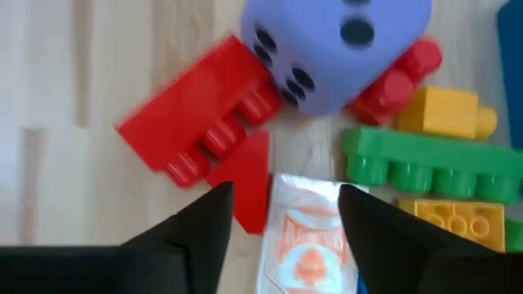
Knock the white card at (305, 237) into the red brick at (196, 135): which way does the red brick at (196, 135) go on camera, right or left?
A. right
B. left
B
Which way would a fan aimed from the red brick at (196, 135) at the white card at (305, 237) push the air, left or right as seen by the camera?
A. right
B. left
A
